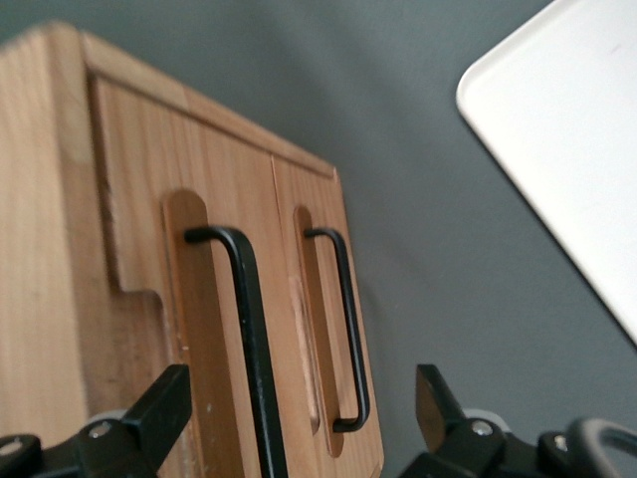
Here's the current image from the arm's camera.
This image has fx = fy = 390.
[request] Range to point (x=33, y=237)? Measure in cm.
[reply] It's 14.3 cm away.
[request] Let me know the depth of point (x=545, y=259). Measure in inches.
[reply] Roughly 14.8 in.
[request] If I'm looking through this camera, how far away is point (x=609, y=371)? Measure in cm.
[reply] Depth: 35.7 cm.
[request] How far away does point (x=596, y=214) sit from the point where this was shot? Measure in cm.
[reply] Approximately 35.5 cm.
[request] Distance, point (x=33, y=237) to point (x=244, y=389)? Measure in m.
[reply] About 0.122 m apart.
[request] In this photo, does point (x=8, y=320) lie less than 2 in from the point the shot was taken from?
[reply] no
